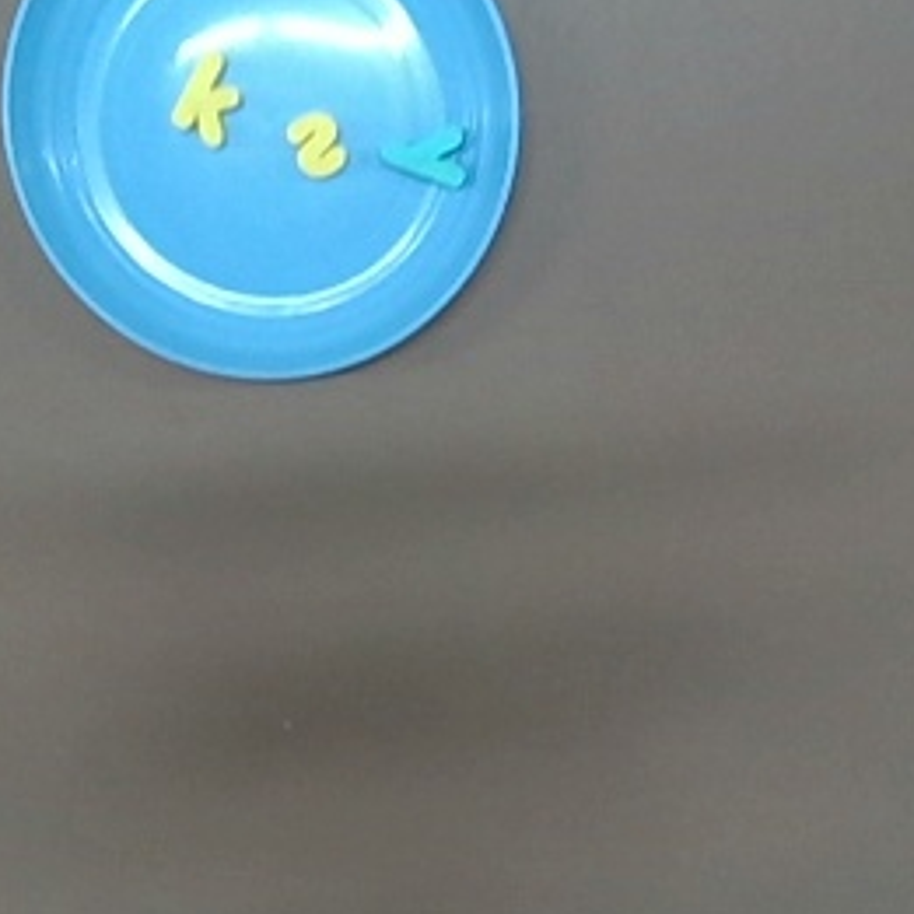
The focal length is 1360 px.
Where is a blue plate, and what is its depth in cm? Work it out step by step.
Pixel: (260, 99)
Edges: (5, 112), (516, 112)
Span in the image = 516 - 5 = 511 px
Physical span ~ 19.8 cm
Depth = focal length * physical span / span in the image = 1360 * 19.8 / 511 = 52.7 cm
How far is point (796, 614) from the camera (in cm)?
59.4
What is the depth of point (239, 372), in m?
0.549
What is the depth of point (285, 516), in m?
0.581
